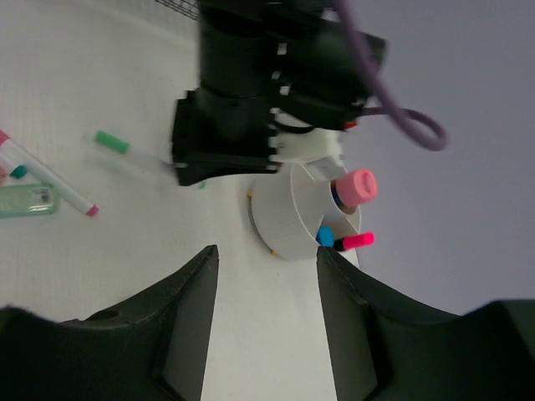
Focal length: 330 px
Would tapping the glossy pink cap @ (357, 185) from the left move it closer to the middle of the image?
no

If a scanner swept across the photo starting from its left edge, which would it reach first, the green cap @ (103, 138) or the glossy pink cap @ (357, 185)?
the green cap

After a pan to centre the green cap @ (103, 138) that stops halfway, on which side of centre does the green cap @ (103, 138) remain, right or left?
left

